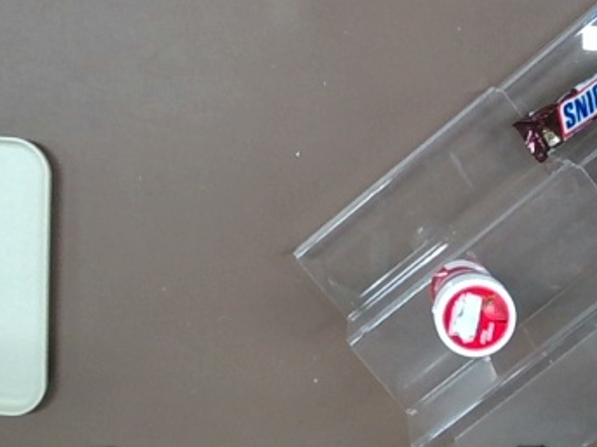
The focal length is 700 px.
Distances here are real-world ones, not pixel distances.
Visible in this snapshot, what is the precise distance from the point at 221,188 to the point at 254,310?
0.374 ft

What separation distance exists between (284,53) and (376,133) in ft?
0.346

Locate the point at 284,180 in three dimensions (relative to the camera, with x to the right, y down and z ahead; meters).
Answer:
(-0.012, -0.038, 0.613)

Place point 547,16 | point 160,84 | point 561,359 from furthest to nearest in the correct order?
point 160,84 > point 547,16 > point 561,359

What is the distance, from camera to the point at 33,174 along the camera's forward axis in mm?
642

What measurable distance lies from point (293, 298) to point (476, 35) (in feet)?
0.919

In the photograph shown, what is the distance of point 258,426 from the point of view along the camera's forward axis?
64.8 cm

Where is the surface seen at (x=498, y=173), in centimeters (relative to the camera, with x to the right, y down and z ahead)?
(17.3, -4.4, 58.6)

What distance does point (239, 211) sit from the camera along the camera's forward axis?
62.3 centimetres

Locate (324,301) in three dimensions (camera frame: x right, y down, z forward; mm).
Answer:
(24, 70, 624)

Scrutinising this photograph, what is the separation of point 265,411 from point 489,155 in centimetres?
30.9

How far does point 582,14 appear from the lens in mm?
558

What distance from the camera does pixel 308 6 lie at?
590 millimetres

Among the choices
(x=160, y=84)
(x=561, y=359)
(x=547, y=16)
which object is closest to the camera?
(x=561, y=359)

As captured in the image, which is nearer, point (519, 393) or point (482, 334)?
point (482, 334)

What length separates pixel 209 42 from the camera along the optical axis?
60.6 centimetres

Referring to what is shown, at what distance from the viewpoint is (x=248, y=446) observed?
0.652m

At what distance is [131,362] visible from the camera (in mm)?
657

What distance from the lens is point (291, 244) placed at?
620 millimetres

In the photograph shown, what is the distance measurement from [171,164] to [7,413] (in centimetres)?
28.3

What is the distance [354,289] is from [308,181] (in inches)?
4.07

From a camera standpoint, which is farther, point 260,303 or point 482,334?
point 260,303

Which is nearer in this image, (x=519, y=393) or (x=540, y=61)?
(x=519, y=393)
